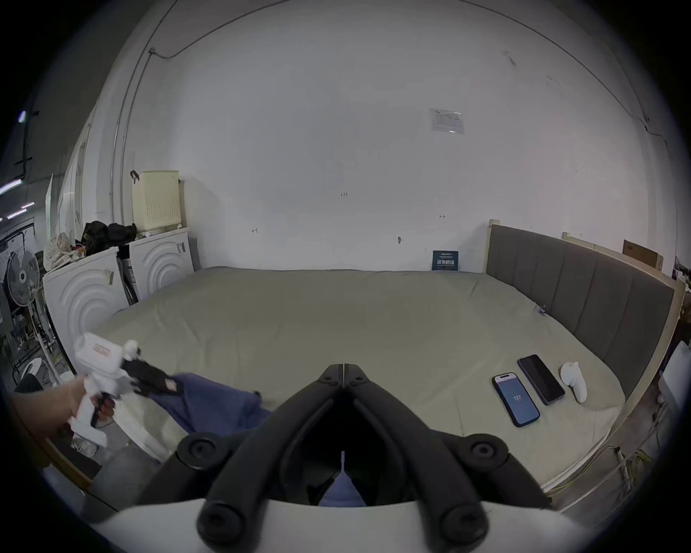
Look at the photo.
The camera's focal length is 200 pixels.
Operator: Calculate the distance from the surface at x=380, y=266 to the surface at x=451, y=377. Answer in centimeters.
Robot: 94.4 centimeters
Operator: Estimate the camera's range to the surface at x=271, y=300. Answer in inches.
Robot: 32.5 inches
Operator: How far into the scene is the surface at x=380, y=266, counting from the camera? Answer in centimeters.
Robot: 129.4 centimeters
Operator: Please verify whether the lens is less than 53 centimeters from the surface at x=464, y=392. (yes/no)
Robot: Yes
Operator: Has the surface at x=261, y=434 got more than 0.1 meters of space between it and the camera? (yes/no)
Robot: No
